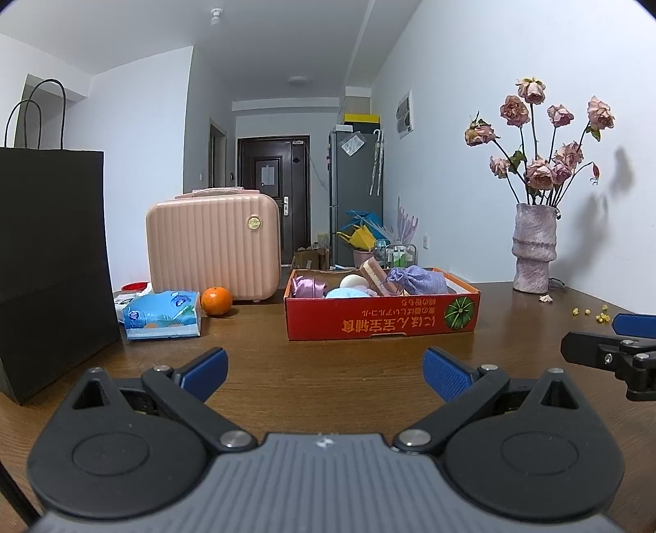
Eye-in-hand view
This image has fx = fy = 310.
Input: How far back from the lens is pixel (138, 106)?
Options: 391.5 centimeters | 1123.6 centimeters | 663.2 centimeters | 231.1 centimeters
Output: 231.1 centimeters
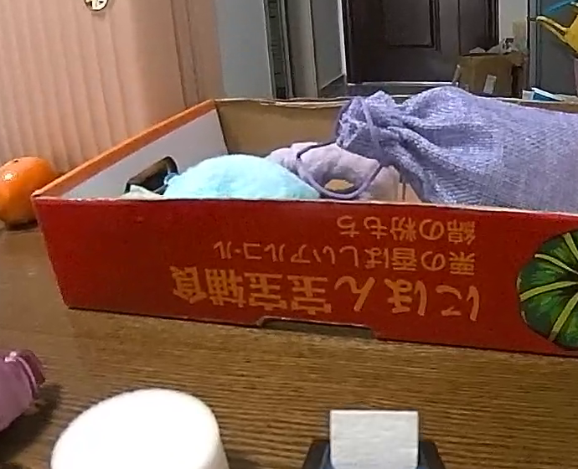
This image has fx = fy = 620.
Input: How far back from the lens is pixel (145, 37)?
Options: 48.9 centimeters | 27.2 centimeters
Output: 48.9 centimeters
